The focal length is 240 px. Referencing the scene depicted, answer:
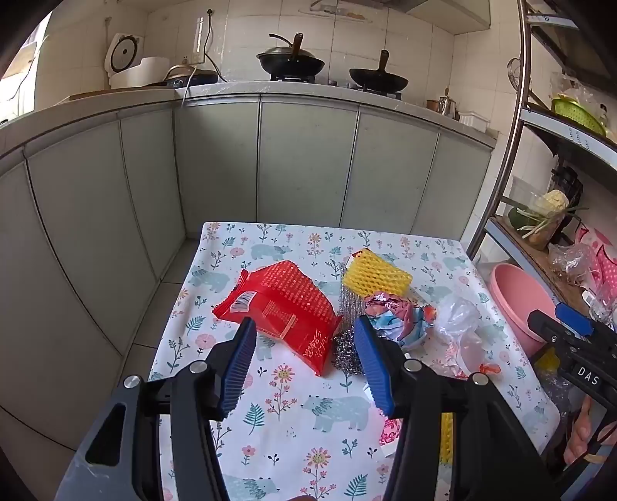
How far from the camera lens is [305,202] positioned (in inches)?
41.76

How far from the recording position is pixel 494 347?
0.832ft

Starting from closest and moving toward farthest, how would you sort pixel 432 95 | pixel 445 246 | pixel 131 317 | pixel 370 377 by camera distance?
pixel 370 377
pixel 445 246
pixel 131 317
pixel 432 95

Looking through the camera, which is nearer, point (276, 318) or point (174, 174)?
point (276, 318)

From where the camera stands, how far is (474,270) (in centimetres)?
38.5

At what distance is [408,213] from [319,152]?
0.548 m

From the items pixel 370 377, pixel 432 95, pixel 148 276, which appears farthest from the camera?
pixel 432 95

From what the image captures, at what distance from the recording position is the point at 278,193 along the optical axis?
1.024m

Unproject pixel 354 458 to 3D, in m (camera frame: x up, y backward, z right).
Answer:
(-0.173, -0.154, 0.042)

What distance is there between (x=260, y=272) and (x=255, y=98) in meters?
0.841

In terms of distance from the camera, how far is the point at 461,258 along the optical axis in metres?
0.413

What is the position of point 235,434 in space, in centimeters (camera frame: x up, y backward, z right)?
(-15.3, -16.3, -6.3)

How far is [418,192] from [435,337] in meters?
0.965

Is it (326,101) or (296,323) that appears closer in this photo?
(296,323)

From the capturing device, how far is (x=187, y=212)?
1039mm

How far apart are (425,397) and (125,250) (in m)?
0.828

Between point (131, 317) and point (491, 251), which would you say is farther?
point (491, 251)

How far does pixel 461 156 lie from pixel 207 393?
1288mm

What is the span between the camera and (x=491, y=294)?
0.359 meters

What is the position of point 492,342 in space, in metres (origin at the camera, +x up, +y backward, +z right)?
(-0.120, -0.262, 0.279)

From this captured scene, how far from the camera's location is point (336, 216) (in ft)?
3.658

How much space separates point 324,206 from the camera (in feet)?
3.549

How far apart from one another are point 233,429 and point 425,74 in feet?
6.158
